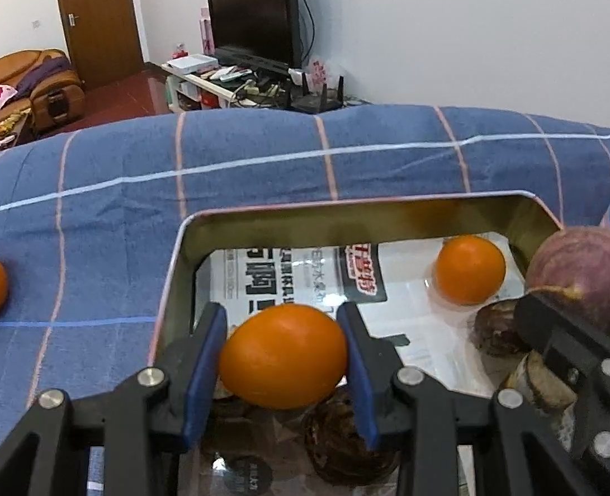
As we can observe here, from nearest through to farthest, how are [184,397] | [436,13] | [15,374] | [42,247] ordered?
[184,397] → [15,374] → [42,247] → [436,13]

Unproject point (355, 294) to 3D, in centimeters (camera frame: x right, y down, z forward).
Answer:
(2.7, 2.5, 18.0)

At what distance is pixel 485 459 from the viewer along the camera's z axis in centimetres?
6.2

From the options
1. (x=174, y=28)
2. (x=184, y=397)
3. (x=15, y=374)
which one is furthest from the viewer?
(x=174, y=28)

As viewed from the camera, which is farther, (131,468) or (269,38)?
(269,38)

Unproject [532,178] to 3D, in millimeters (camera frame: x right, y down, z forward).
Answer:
(165, -46, 205)

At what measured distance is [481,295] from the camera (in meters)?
0.159

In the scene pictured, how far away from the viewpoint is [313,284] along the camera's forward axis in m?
0.181

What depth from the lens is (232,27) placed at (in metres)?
1.472

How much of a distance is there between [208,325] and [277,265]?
8.6 centimetres

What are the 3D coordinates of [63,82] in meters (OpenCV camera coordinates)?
(-2.082, -1.415, 2.163)

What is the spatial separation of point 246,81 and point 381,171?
54.97 inches

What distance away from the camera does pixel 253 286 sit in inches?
7.02

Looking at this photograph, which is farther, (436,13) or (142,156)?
(436,13)

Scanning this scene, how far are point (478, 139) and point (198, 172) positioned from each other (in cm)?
18.7

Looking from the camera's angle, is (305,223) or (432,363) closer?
(432,363)

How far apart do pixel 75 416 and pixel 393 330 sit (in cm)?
14.2

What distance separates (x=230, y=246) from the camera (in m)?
0.179

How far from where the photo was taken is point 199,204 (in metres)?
0.194

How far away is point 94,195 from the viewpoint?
0.612 feet

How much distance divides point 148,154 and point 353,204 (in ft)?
0.429

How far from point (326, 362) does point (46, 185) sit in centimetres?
21.9

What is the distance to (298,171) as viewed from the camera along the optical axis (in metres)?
0.197
